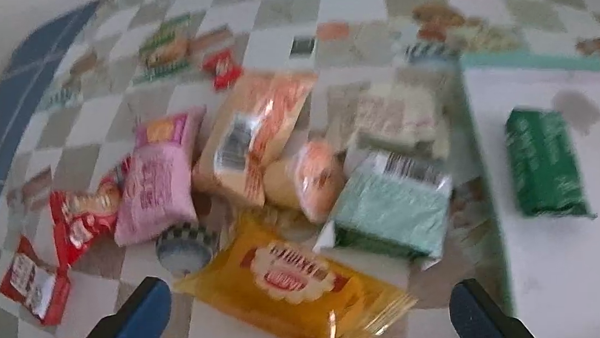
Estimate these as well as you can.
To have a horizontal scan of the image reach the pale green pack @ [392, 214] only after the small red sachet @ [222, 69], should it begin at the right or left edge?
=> Left
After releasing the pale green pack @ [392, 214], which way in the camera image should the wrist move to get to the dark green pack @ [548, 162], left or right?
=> Right
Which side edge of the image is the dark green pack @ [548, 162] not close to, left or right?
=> Left
